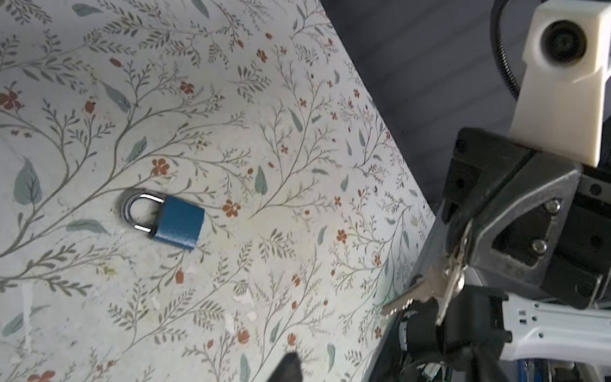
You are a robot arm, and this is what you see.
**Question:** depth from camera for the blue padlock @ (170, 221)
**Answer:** 34.5 cm

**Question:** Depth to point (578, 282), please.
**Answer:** 16.9 cm

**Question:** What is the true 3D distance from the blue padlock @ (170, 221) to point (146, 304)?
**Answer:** 6.2 cm

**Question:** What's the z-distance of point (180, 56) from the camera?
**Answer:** 41.5 cm

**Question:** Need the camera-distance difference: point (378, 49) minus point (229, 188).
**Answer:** 26.4 cm

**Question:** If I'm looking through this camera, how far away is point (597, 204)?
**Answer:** 16.7 cm

